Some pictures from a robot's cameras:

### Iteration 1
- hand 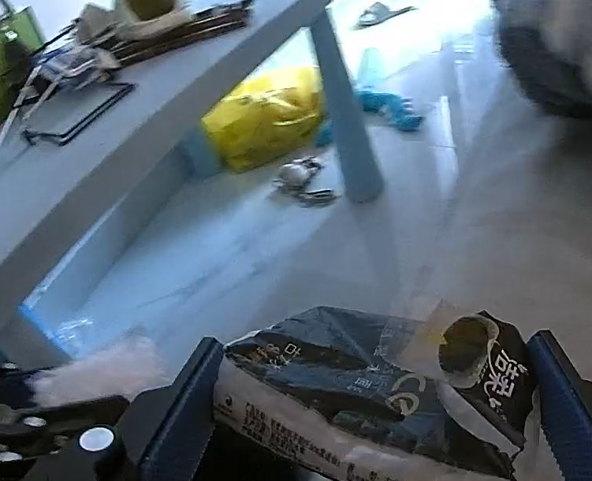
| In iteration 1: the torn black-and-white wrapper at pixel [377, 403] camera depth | 10.0 cm |

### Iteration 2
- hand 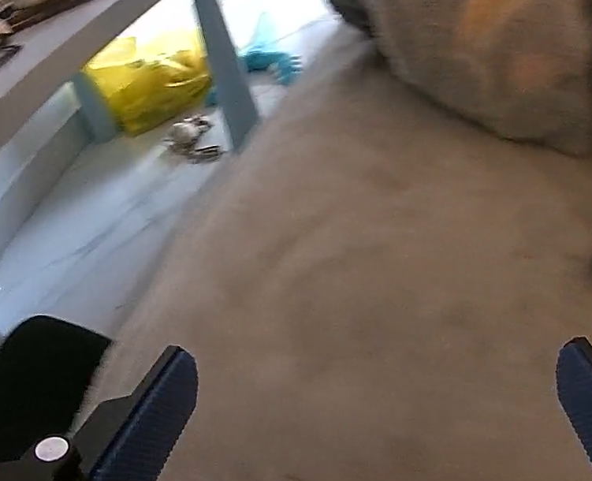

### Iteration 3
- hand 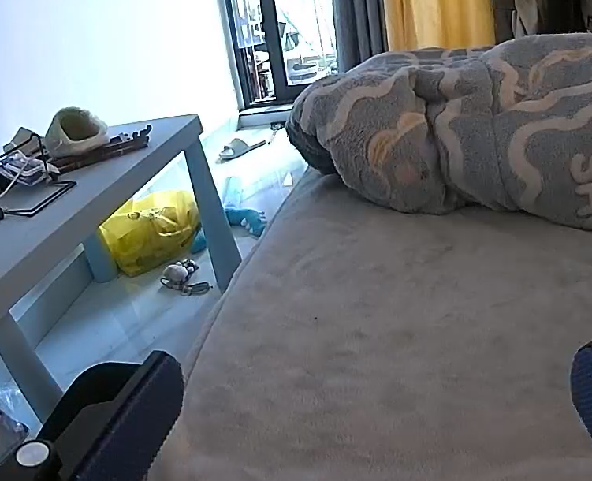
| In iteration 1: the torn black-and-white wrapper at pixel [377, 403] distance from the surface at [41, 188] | 46.4 cm |
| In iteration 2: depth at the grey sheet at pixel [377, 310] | 19.7 cm |
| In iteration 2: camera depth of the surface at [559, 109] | 22.2 cm |
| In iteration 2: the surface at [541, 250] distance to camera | 20.6 cm |
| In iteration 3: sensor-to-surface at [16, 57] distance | 112.2 cm |
